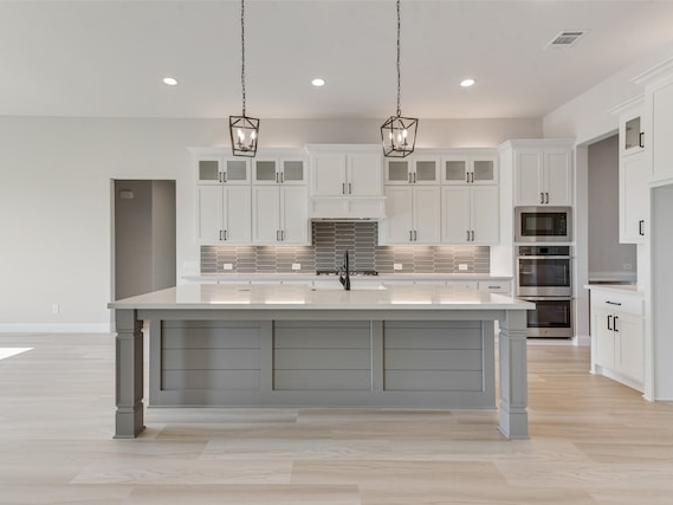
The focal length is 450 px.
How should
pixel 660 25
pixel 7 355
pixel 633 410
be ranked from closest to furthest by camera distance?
pixel 633 410
pixel 660 25
pixel 7 355

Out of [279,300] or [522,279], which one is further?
[522,279]

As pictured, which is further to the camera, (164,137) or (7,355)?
(164,137)

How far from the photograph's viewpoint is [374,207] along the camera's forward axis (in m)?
5.93

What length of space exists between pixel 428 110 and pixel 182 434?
197 inches

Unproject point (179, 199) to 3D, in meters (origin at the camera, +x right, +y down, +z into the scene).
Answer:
(-2.24, -0.76, 6.36)

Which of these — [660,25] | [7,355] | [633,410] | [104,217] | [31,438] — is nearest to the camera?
[31,438]

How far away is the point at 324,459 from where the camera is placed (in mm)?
2456

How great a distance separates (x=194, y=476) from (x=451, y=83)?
15.3 feet

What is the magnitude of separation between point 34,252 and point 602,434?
275 inches

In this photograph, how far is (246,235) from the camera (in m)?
6.00

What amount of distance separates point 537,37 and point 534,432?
3.36m

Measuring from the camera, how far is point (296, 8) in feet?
11.8

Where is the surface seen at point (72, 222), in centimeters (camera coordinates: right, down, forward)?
(-377, -42, 635)

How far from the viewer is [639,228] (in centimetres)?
394

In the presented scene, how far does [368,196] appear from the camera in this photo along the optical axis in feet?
19.3

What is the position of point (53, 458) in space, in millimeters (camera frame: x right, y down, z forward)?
(-1561, 1136, 2450)

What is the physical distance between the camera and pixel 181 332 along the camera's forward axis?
325cm

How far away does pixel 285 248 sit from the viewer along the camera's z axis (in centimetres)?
639

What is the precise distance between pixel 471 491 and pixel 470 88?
4.50m

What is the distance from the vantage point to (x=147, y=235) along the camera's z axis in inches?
309

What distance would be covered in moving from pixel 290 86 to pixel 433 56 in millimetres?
1664

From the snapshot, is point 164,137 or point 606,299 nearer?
point 606,299
